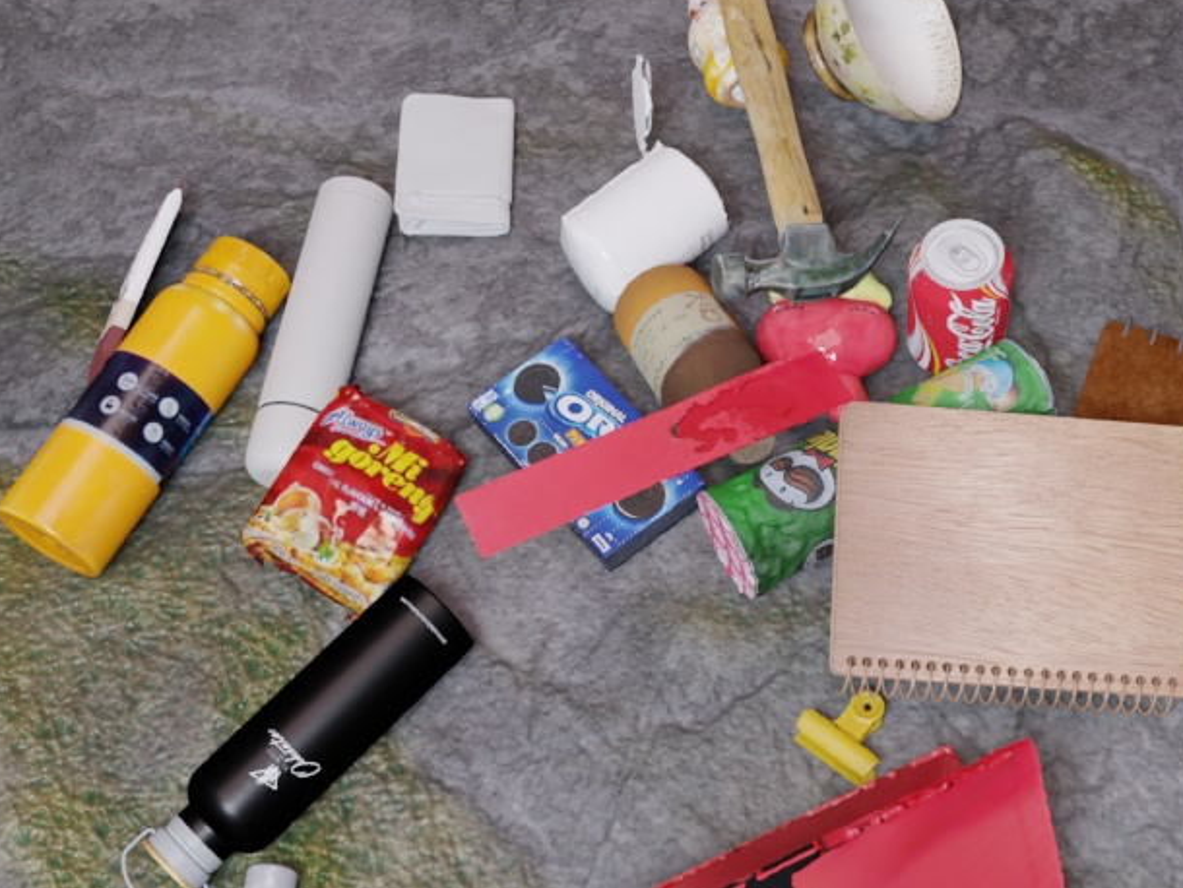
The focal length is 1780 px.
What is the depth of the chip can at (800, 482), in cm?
108.7
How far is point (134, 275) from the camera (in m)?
1.214
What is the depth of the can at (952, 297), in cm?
112.5
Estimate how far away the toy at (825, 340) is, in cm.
115.3
